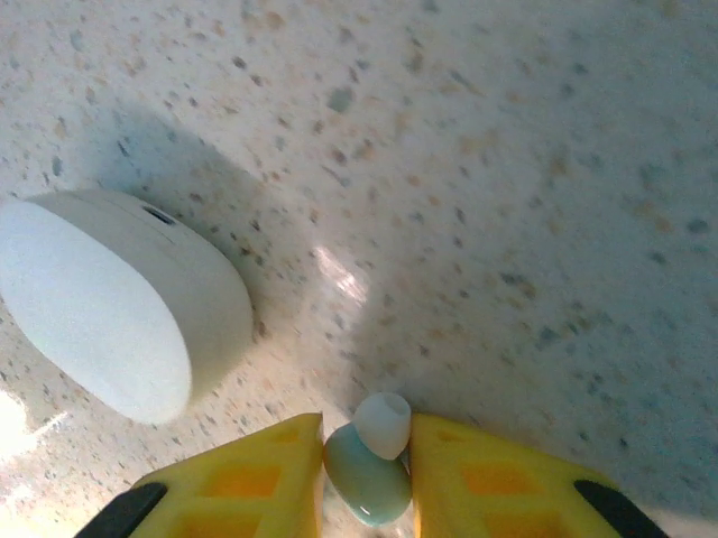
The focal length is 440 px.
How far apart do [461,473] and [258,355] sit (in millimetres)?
57

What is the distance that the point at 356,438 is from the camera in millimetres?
89

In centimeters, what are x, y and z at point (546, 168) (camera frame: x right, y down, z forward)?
(2.8, -1.6, 6.7)

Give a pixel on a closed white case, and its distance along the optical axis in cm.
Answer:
(112, 303), 8.3 cm

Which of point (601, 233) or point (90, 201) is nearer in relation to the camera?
point (601, 233)

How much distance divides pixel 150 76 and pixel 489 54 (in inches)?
2.75

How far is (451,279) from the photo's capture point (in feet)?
0.259

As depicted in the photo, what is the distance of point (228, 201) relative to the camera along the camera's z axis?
94 mm

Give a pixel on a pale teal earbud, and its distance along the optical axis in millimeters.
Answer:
(370, 482), 85 millimeters

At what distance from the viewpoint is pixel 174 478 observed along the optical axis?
6.5cm

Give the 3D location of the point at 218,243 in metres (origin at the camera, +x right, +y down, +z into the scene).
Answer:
(-0.032, -0.007, 0.100)

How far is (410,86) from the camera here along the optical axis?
71mm

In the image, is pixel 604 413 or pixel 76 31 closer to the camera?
pixel 604 413

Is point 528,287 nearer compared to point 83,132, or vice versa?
point 528,287

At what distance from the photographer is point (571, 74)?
0.201 feet

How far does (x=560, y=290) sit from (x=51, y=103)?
12.4cm

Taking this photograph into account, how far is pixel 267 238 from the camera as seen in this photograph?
0.093 meters

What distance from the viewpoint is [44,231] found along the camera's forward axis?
85 millimetres

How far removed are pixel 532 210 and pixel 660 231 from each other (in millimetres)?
18
